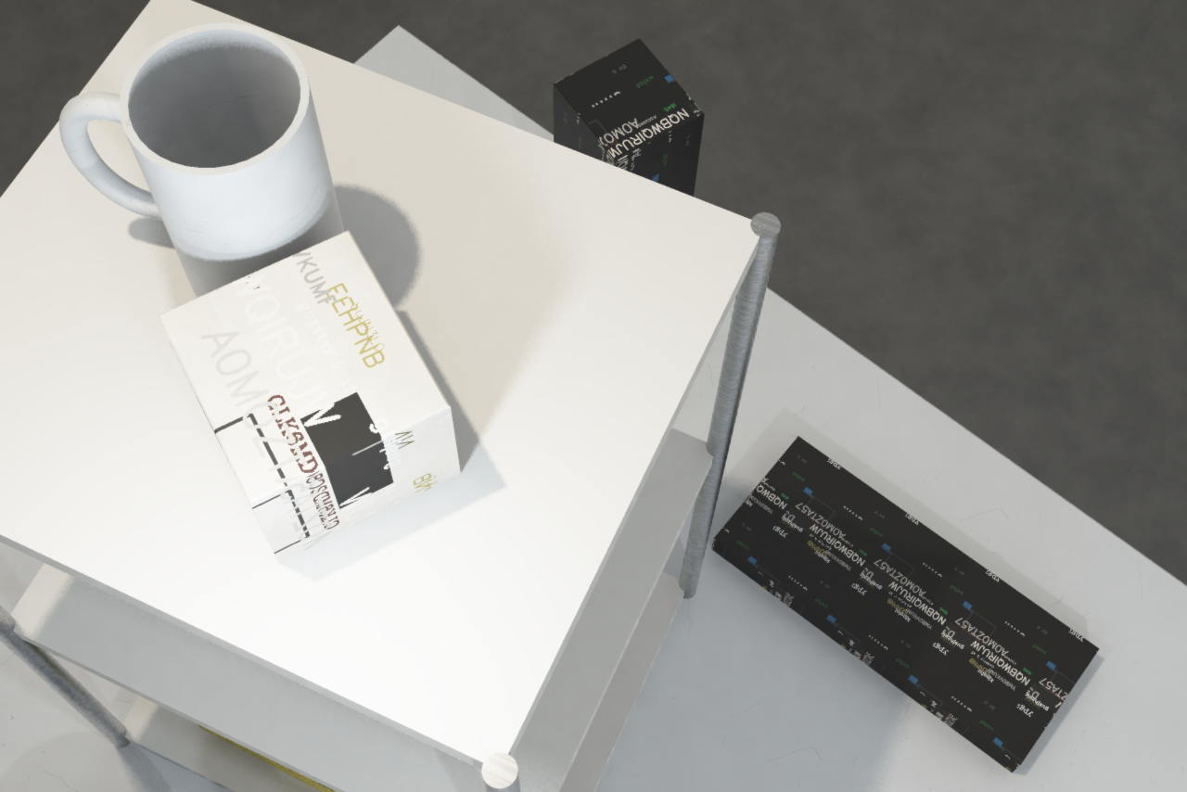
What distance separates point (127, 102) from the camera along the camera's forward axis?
1.741ft

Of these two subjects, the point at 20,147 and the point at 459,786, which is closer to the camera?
the point at 459,786

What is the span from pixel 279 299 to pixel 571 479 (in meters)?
0.129

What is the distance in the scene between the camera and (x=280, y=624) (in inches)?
22.08

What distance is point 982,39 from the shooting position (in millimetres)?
2063

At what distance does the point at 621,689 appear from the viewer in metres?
1.008

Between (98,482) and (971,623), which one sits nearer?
(98,482)

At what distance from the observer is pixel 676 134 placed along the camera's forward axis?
98.8 cm

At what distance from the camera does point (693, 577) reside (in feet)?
3.319

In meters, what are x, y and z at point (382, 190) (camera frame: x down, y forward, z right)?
(-0.086, 0.645, -0.089)

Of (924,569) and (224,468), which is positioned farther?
(924,569)

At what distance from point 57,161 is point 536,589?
279mm

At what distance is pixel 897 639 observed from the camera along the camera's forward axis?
101.7cm

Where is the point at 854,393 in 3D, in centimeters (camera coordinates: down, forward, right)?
(-0.2, 112.2, 19.1)

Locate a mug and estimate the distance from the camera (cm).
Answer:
(216, 123), 59.1 cm

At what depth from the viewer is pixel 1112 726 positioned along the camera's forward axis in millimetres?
1016

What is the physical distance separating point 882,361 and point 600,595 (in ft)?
3.630

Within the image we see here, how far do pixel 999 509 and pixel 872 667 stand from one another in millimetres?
153
